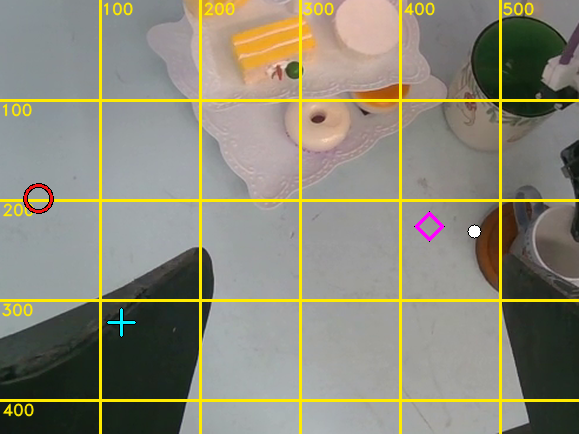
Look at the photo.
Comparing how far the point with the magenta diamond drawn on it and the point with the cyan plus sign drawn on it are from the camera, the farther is the point with the magenta diamond drawn on it.
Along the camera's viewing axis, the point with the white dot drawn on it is 52.7 centimeters out.
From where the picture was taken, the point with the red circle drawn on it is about 55.6 centimeters away.
